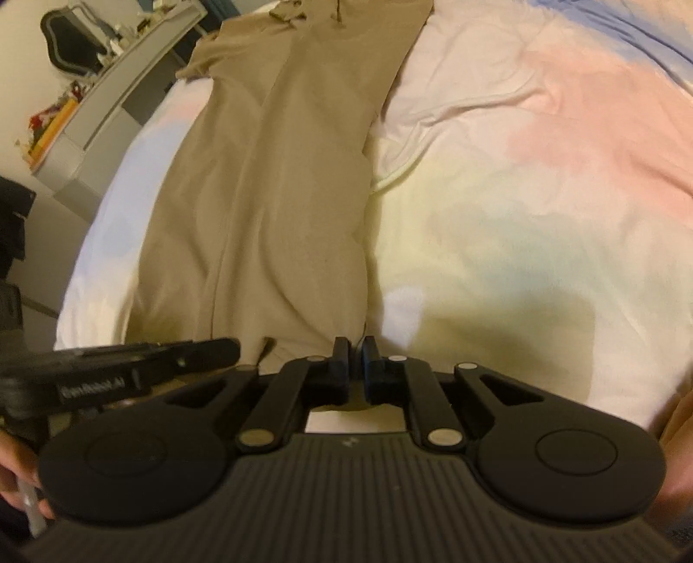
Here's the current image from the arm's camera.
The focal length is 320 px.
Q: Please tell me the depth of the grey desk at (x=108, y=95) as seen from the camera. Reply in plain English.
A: In camera coordinates, the grey desk at (x=108, y=95) has a depth of 34.7 inches.
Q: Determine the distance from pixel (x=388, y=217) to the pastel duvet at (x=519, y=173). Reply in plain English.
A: The real-world distance between pixel (x=388, y=217) and the pastel duvet at (x=519, y=173) is approximately 3.9 inches.
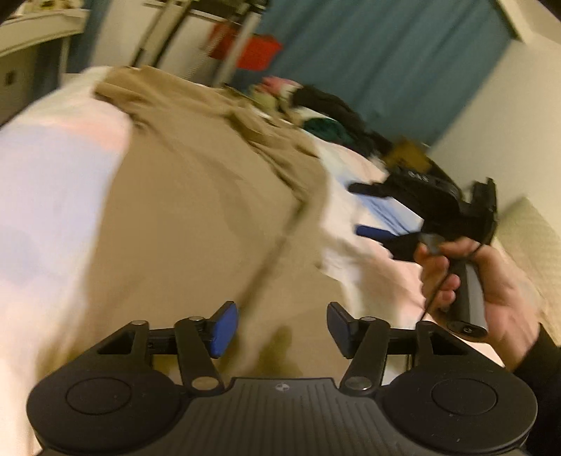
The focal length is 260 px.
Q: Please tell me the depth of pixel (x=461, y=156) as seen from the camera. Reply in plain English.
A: In camera coordinates, pixel (x=461, y=156) has a depth of 67.5 inches.
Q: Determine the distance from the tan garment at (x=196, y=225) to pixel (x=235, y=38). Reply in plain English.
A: The real-world distance between the tan garment at (x=196, y=225) and pixel (x=235, y=38) is approximately 40.7 inches.
